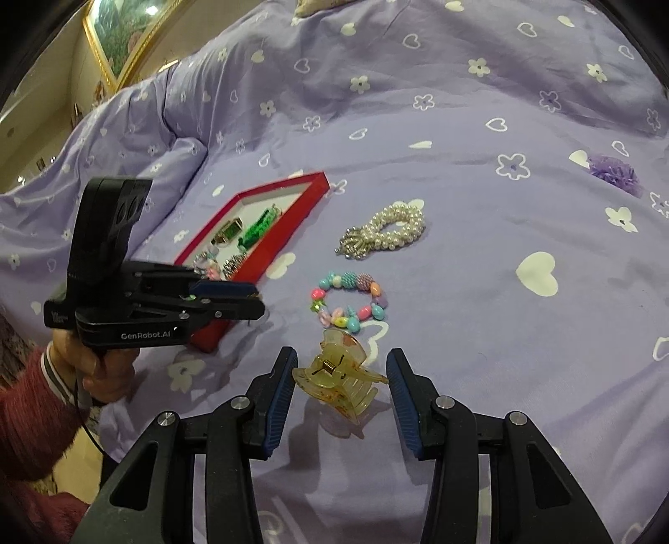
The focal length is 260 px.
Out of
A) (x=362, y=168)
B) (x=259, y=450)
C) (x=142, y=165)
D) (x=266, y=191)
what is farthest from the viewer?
(x=142, y=165)

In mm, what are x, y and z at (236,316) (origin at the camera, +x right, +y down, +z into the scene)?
(-80, 23, 186)

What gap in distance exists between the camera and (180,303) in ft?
0.490

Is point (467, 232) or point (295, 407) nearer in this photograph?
point (295, 407)

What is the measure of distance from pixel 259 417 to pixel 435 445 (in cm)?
5.4

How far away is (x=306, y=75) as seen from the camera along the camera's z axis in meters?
0.425

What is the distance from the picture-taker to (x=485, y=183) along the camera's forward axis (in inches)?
9.09

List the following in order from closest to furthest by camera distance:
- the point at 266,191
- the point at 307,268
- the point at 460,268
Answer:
the point at 460,268 → the point at 307,268 → the point at 266,191

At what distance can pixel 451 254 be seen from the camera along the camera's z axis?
0.194 meters

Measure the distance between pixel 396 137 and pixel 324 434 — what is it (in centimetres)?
41.1

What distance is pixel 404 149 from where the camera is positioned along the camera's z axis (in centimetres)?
33.0

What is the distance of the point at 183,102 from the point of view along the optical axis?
58.3cm

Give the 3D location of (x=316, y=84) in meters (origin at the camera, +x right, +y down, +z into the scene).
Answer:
(-0.052, -0.441, 0.432)

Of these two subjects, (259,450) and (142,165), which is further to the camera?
(142,165)

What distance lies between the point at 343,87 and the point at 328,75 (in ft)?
0.158

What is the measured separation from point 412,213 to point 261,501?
10.06 inches

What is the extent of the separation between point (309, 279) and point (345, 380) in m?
0.145

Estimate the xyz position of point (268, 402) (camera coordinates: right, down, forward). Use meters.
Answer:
(-0.024, 0.038, 0.077)

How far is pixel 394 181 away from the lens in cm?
29.6

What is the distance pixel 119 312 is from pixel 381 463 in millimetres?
174

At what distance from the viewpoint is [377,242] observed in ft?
0.747

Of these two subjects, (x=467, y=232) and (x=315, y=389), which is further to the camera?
(x=467, y=232)

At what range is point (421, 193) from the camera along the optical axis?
261 mm
